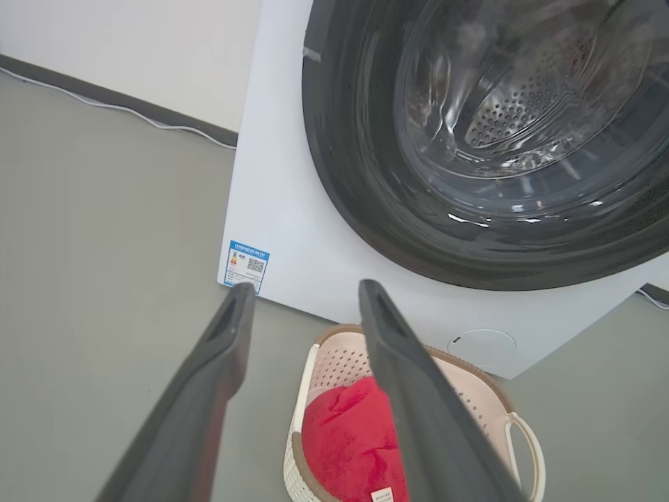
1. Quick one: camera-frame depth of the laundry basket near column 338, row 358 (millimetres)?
Depth: 495 mm.
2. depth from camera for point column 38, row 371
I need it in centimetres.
Roughly 43.1 cm from the viewpoint.
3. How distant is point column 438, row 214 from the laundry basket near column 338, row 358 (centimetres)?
approx 24.4 cm
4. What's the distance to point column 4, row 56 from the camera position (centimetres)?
Its depth is about 93.3 cm.
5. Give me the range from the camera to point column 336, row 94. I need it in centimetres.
Somewhere near 35.7 cm.
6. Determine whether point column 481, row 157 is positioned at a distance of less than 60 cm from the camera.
yep
